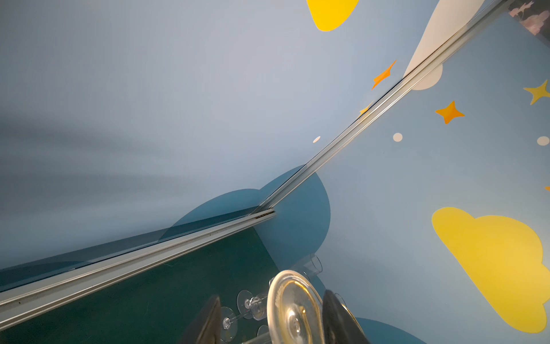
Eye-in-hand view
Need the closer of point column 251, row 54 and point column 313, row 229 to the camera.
Looks like point column 251, row 54.
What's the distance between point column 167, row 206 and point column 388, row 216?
62.1 cm or so.
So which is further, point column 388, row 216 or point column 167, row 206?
Point column 388, row 216 is further.
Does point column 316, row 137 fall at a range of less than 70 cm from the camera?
yes
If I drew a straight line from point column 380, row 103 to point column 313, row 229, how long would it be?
That's roughly 43.9 cm.
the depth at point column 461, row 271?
Roughly 54.9 cm.
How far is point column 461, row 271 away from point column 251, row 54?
That's roughly 75.6 cm.
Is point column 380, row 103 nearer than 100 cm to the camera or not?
yes
